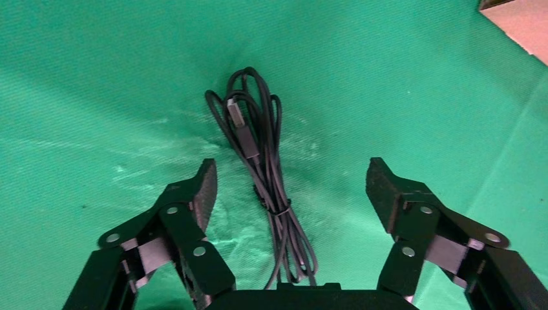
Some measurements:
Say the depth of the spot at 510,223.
About 23.3 centimetres

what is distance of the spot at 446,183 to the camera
About 20.5 centimetres

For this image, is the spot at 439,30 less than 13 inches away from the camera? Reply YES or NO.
YES

